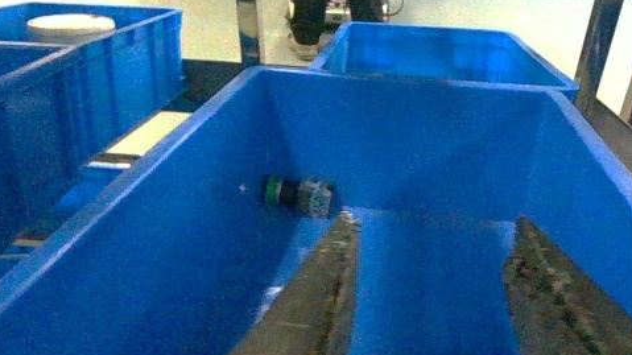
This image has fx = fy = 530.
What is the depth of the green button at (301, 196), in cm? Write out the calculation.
Real size ≈ 8.3 cm
Edges: (263, 192), (332, 200)
Size in pixels = √((332 - 263)² + (200 - 192)²) = 69 px
Distance = focal length × real size / size in pixels = 530 × 8.3 / 69 = 63.8 cm
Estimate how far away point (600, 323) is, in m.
0.07
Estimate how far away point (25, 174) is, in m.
0.56
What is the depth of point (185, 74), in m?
1.07
